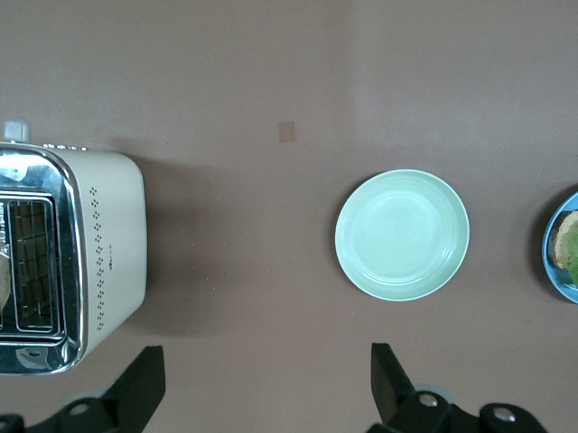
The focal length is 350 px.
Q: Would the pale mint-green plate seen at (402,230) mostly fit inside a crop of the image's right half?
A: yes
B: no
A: A: yes
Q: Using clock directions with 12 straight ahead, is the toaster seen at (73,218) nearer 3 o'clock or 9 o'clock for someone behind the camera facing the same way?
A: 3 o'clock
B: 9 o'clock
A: B: 9 o'clock
